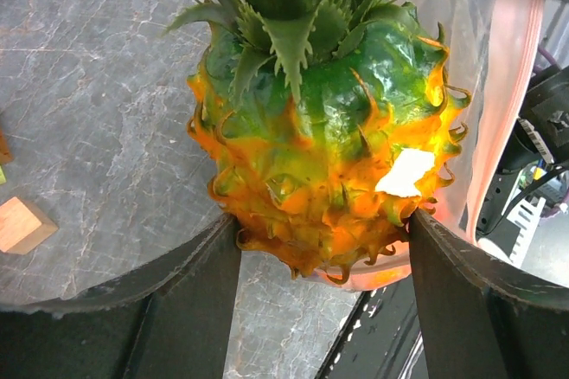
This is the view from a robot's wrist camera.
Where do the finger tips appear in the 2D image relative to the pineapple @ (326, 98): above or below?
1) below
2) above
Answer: 1) below
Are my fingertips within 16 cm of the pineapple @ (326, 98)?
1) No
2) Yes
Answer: 2) Yes
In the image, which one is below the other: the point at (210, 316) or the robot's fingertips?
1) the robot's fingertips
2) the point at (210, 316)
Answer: 2) the point at (210, 316)
